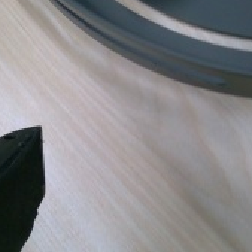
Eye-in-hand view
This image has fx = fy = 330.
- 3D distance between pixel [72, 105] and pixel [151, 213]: 78 mm.
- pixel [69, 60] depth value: 198 mm.
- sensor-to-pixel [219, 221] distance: 175 mm.
